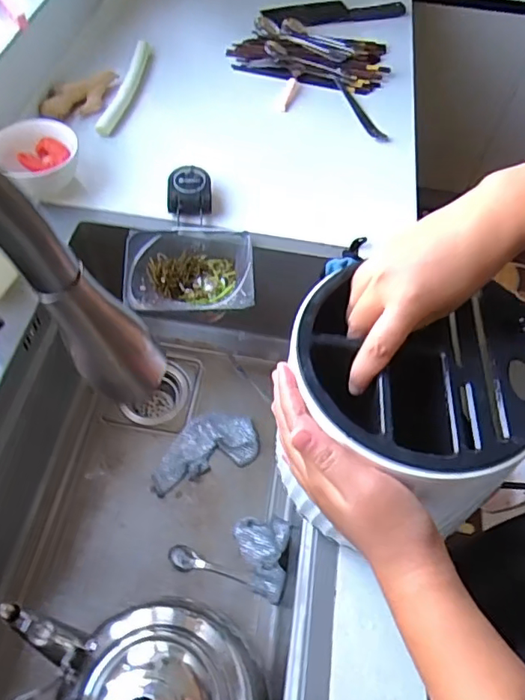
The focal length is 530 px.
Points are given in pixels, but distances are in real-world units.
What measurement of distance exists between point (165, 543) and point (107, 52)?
0.977m

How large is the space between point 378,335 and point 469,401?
72 millimetres

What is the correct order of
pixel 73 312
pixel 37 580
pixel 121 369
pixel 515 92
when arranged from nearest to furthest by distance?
1. pixel 73 312
2. pixel 121 369
3. pixel 37 580
4. pixel 515 92

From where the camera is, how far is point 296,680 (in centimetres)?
47.3

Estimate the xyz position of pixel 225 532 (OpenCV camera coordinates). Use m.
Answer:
(-0.050, 0.242, 0.714)

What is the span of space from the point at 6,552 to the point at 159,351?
1.793 ft

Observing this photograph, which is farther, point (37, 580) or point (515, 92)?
point (515, 92)

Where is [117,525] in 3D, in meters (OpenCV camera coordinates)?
(-0.195, 0.234, 0.713)

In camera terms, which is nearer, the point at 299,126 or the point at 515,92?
the point at 299,126

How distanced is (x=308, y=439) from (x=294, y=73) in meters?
0.834

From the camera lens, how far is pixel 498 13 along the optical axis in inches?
52.80

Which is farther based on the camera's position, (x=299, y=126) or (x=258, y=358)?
(x=299, y=126)

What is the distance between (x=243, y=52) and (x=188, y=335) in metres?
0.573

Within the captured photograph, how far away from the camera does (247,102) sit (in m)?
0.996

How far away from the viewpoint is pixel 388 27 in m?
1.079

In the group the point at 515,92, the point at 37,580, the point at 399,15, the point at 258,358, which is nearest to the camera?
the point at 37,580

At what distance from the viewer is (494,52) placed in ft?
4.828

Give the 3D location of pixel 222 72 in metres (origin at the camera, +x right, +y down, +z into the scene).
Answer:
(-0.079, -0.539, 0.997)

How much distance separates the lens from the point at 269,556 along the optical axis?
2.164 feet

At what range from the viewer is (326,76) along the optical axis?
0.948 m

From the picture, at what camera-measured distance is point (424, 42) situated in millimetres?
1461

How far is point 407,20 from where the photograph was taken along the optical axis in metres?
1.112

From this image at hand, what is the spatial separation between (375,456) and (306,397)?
59 millimetres
